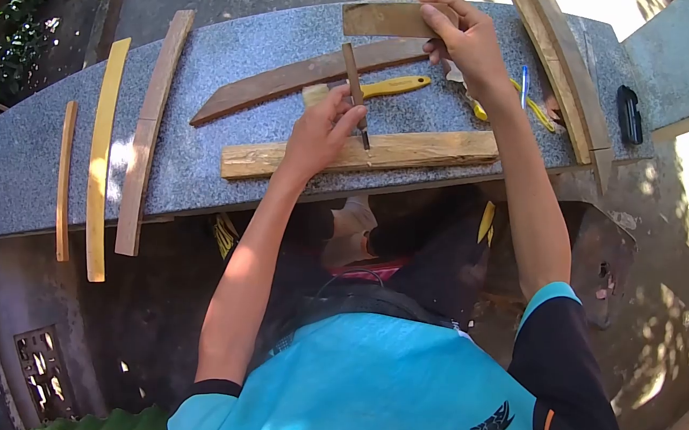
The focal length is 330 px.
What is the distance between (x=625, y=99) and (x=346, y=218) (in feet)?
2.349

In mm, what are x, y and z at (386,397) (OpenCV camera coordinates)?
(40, 169, 270)

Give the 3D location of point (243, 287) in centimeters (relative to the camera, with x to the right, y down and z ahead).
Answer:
(-10.1, 7.4, 31.7)

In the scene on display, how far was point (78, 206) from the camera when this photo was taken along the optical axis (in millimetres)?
433

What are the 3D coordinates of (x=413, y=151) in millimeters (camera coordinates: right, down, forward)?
(89, -81, 410)

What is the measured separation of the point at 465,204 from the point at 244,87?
1.640 ft

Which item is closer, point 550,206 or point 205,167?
point 550,206

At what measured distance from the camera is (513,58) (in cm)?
45.0

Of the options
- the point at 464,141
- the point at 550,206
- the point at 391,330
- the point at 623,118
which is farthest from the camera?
the point at 623,118

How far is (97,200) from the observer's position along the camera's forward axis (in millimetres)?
430

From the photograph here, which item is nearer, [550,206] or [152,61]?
[550,206]

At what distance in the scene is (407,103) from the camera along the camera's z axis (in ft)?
1.445

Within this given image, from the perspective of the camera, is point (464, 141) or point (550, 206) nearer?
point (550, 206)

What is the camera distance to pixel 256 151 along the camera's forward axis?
414 millimetres

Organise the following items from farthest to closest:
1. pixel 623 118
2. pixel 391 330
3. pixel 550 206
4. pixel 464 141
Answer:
1. pixel 623 118
2. pixel 464 141
3. pixel 391 330
4. pixel 550 206

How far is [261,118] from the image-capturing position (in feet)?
1.441

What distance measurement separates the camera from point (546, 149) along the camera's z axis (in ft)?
1.442

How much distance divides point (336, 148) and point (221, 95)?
198mm

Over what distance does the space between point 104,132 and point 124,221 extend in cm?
17.3

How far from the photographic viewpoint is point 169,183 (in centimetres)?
43.3

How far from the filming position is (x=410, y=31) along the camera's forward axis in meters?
0.309

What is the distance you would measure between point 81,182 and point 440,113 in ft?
1.964

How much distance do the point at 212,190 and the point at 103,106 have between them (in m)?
0.280
